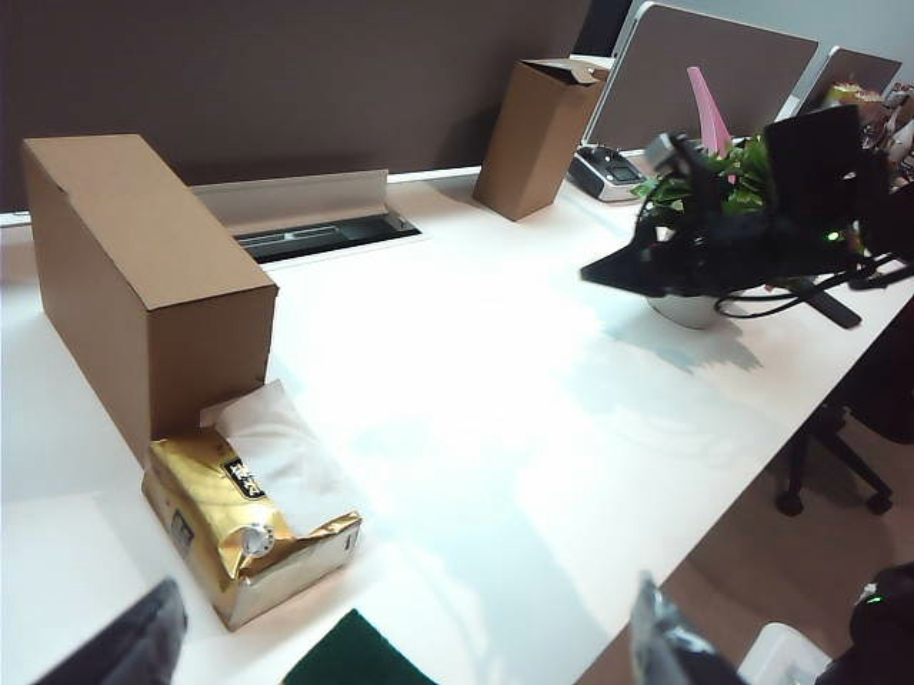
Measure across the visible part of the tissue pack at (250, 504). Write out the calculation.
Real span ~ 13.9 cm
Edge pixels: (202, 428), (303, 587)
Apparent span = sqrt((303 - 202)**2 + (587 - 428)**2) = 188 px
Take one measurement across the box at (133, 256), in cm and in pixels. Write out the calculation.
Real span ~ 25.4 cm
Edge pixels: (58, 138), (224, 400)
Apparent span = sqrt((224 - 58)**2 + (400 - 138)**2) = 310 px
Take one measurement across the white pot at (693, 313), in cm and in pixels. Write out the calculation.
Real span ~ 8.4 cm
Edge pixels: (657, 312), (714, 312)
Apparent span = 714 - 657 = 57 px
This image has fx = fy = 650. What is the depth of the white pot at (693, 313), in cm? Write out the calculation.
Distance = focal length * real span / apparent span = 650 * 8.4 / 57 = 95.8 cm
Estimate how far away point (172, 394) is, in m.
0.464
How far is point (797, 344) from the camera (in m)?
1.095
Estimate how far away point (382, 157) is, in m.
1.010
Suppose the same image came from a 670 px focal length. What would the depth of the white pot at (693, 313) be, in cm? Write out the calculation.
Distance = focal length * real span / apparent span = 670 * 8.4 / 57 = 98.7 cm
